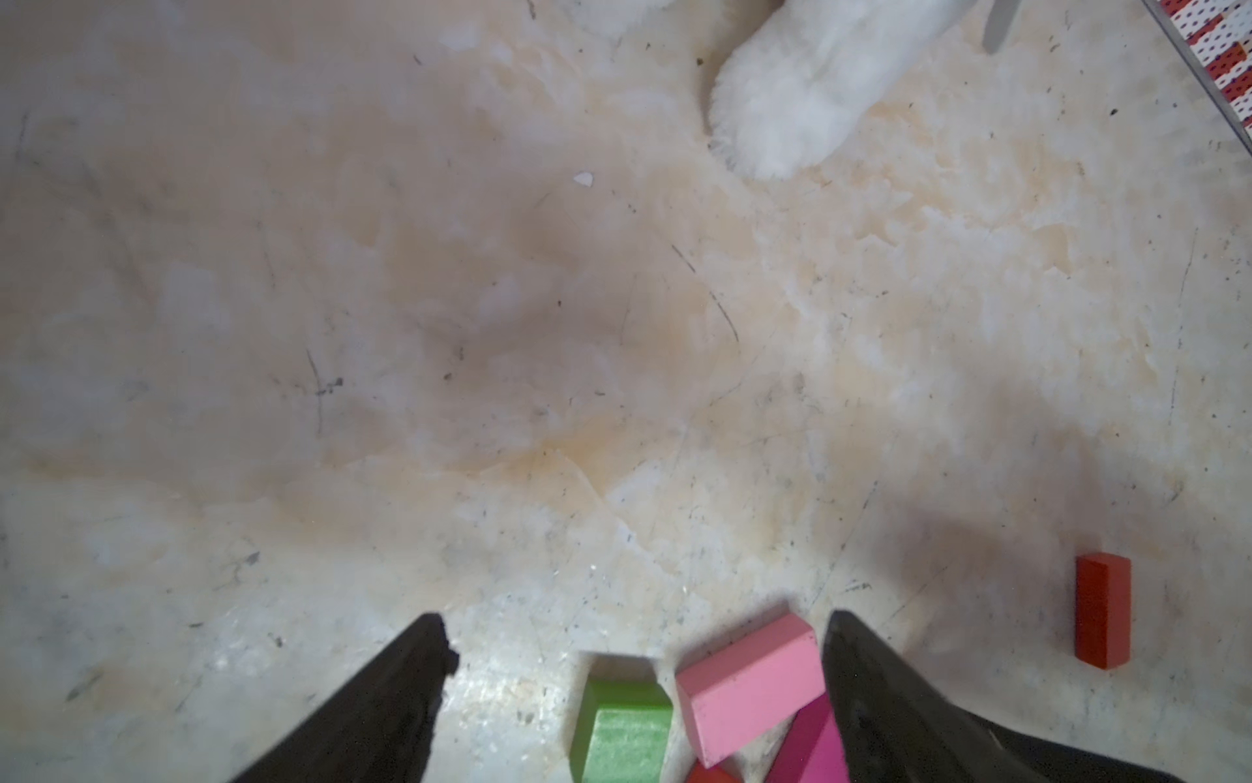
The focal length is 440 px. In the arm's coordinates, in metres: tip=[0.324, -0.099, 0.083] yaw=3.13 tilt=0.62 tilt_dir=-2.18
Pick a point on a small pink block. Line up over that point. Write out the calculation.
Small pink block: pixel (745, 689)
Where the gripper would land: (558, 541)
Offset right in the image ~ 0.071 m
Offset up in the image ~ -0.058 m
Image right, in the arm's axes = (cos(yaw), sin(yaw)) = (cos(3.13), sin(3.13)) = (-1.000, 0.012)
Image up, in the arm's axes = (-sin(yaw), cos(yaw)) = (-0.012, -1.000)
Move = offset right * image right + offset up * image up = 0.071 * (-1.000, 0.012) + (-0.058) * (-0.012, -1.000) = (-0.070, 0.059) m
Target = tip + move = (0.324, -0.099) + (-0.070, 0.059) = (0.254, -0.040) m
Distance to move = sqrt((-0.070)**2 + 0.059**2) = 0.092 m
Lined up to begin with (within 0.02 m)? 0.092 >= 0.02, so no
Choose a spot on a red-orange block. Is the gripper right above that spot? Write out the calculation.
Red-orange block: pixel (1102, 596)
Where the gripper would land: (558, 541)
Offset right in the image ~ 0.331 m
Offset up in the image ~ -0.065 m
Image right, in the arm's axes = (cos(yaw), sin(yaw)) = (cos(3.13), sin(3.13)) = (-1.000, 0.012)
Image up, in the arm's axes = (-sin(yaw), cos(yaw)) = (-0.012, -1.000)
Move = offset right * image right + offset up * image up = 0.331 * (-1.000, 0.012) + (-0.065) * (-0.012, -1.000) = (-0.330, 0.069) m
Target = tip + move = (0.324, -0.099) + (-0.330, 0.069) = (-0.006, -0.030) m
Distance to move = sqrt((-0.330)**2 + 0.069**2) = 0.337 m
Lined up (within 0.02 m)? 0.337 >= 0.02, so no
